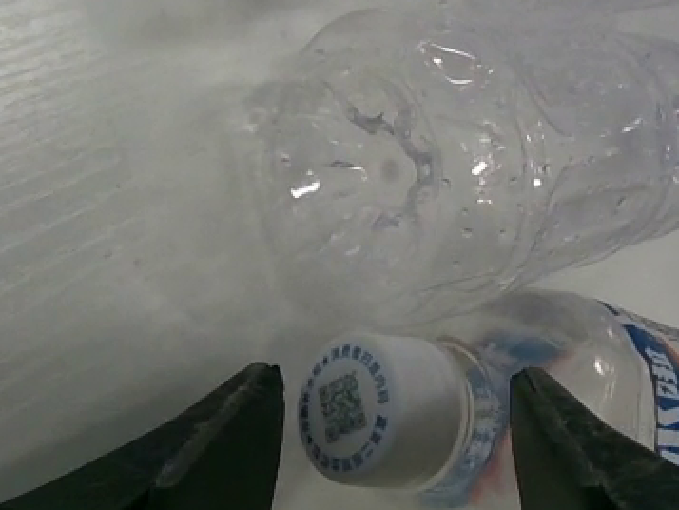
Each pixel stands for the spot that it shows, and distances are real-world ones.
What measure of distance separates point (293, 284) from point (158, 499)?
9.1cm

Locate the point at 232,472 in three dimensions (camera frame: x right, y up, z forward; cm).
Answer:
(-1.6, -3.3, 11.3)

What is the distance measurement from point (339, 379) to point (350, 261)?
0.051 meters

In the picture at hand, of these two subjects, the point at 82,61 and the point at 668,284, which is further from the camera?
the point at 668,284

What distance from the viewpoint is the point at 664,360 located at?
16.2 cm

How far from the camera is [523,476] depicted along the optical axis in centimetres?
13.3

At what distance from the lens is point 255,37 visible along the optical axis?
171 millimetres

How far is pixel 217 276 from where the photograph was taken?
160 mm

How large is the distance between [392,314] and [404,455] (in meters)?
0.066

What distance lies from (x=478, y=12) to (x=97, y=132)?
0.130 meters

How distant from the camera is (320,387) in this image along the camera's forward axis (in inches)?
5.40

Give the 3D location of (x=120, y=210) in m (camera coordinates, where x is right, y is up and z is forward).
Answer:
(-0.041, 0.008, 0.147)

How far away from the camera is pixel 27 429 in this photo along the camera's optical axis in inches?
5.20

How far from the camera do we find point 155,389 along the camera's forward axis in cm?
14.9

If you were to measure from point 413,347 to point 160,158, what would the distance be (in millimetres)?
63

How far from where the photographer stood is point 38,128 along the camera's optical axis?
0.453 ft

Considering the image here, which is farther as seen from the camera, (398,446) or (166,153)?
(166,153)

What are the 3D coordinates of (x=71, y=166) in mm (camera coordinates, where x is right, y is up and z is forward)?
(-48, 16, 141)

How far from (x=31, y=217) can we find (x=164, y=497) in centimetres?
6.9

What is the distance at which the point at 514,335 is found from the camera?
155 mm

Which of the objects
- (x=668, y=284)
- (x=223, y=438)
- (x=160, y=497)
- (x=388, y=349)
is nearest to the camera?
(x=160, y=497)

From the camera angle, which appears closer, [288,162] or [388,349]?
[388,349]

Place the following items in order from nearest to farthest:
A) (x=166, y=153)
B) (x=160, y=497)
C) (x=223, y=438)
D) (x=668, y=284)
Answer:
(x=160, y=497) → (x=223, y=438) → (x=166, y=153) → (x=668, y=284)
